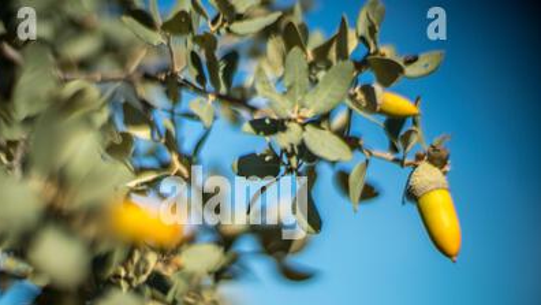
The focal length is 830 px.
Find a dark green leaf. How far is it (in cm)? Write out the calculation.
Position in the image: (254, 23)
Edges: (231, 30), (280, 14)
Size in the image = sqrt((280 - 231)^2 + (30 - 14)^2) = 52 px
Physical size ≈ 1.9 cm
Distance from the camera = focal length * physical size / size in the image = 830 * 1.9 / 52 = 30.3 cm
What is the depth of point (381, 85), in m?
0.293
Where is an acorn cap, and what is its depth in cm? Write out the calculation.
Position in the image: (426, 181)
Edges: (407, 188), (444, 175)
Size in the image = sqrt((444 - 407)^2 + (188 - 175)^2) = 39 px
Physical size ≈ 1.4 cm
Distance from the camera = focal length * physical size / size in the image = 830 * 1.4 / 39 = 29.8 cm
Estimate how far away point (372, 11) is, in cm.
28.9
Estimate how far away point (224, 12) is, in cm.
29.8
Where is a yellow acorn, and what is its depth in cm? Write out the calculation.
Position in the image: (436, 208)
Edges: (421, 163), (455, 260)
Size in the image = sqrt((455 - 421)^2 + (260 - 163)^2) = 103 px
Physical size ≈ 3.6 cm
Distance from the camera = focal length * physical size / size in the image = 830 * 3.6 / 103 = 29.0 cm
